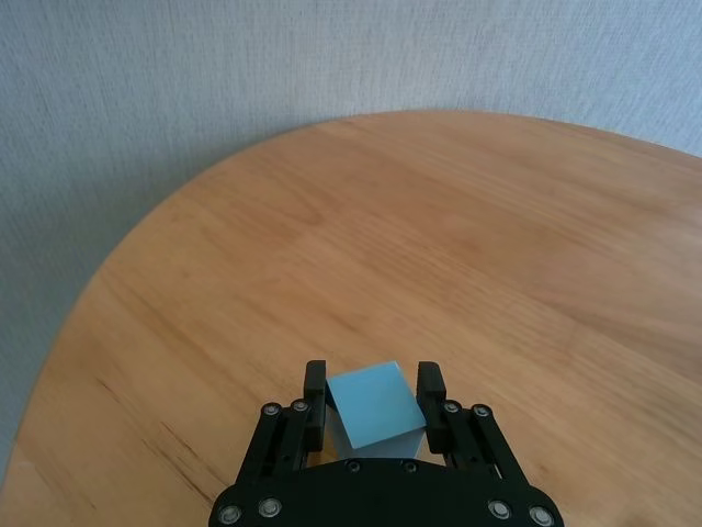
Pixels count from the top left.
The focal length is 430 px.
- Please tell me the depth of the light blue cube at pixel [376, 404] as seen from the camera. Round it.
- The light blue cube at pixel [376, 404] sits about 15 centimetres away.
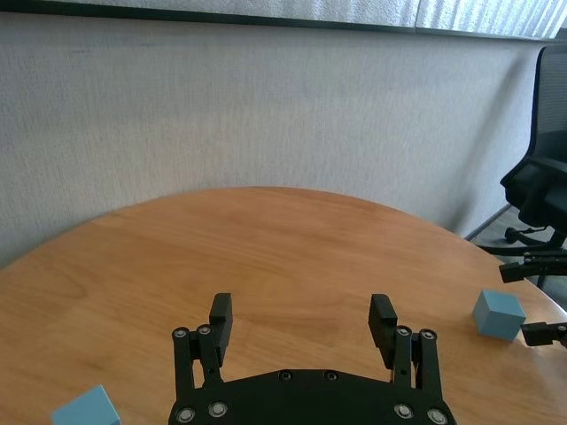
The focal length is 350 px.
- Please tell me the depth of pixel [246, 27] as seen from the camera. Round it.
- Pixel [246, 27] sits about 51 centimetres away.
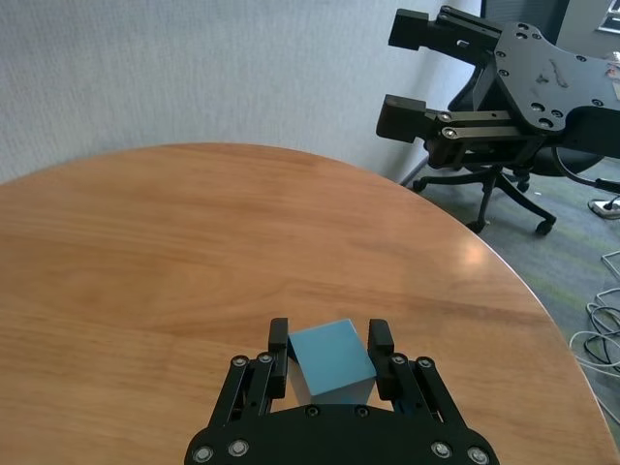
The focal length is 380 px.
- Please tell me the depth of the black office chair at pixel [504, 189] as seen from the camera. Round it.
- The black office chair at pixel [504, 189] sits about 181 centimetres away.
